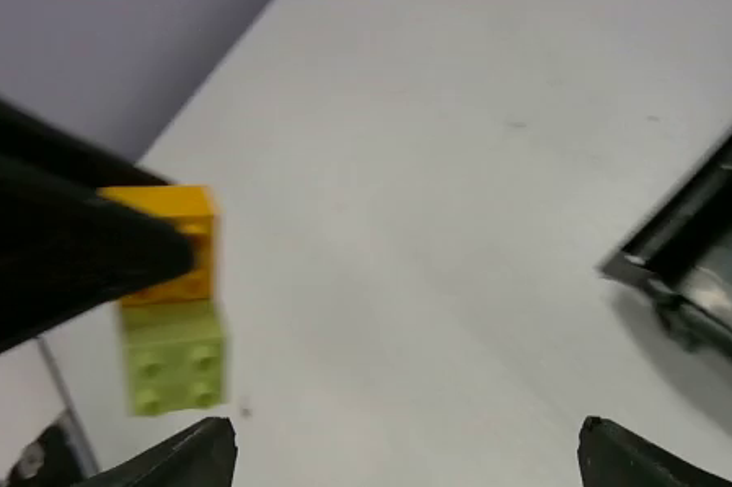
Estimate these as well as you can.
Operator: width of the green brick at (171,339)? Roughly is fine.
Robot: About 3cm, judging by the image.
